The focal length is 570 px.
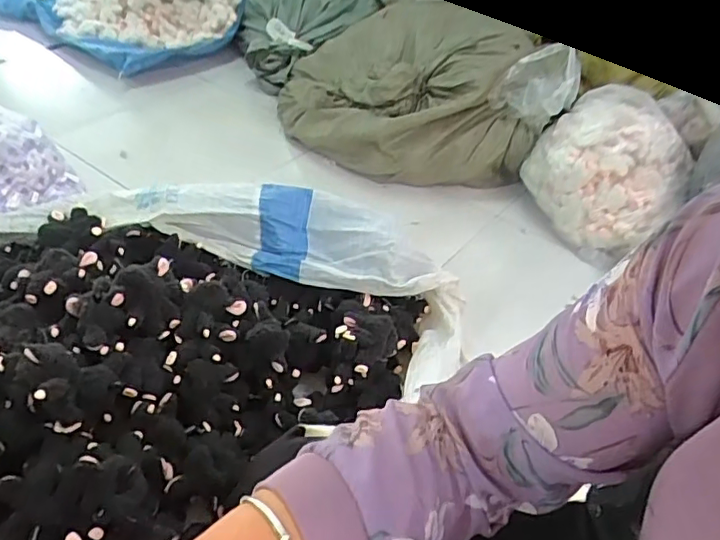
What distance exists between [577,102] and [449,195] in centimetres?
38.5

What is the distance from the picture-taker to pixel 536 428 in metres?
0.335

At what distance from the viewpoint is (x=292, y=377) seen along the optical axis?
40.77 inches

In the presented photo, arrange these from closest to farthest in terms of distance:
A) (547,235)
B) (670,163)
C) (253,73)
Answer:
(670,163), (547,235), (253,73)

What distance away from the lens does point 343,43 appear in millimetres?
1786

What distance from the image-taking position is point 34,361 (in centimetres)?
79.4

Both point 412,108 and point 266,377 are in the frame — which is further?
point 412,108

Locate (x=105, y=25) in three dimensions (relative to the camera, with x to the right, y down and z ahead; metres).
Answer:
(-0.839, -0.806, 1.890)

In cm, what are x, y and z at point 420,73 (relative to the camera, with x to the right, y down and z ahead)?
(16.4, -53.4, 155.6)

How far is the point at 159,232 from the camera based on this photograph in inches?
47.05

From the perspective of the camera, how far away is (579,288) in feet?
4.462

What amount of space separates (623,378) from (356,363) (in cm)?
73.2

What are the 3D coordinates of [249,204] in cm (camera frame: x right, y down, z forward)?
(-22.4, -13.3, 116.2)

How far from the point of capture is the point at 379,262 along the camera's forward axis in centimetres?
109.4

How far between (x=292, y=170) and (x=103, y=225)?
561mm

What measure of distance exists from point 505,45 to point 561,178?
0.403 m

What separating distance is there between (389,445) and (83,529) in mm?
609

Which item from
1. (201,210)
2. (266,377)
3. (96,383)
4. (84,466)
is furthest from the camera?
(201,210)

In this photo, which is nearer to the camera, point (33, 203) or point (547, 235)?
point (33, 203)

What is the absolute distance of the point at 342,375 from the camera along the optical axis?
1.006 meters

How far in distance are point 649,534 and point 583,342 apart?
0.340 ft

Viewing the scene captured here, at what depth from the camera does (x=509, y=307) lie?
52.68 inches

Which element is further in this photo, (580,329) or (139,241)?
(139,241)
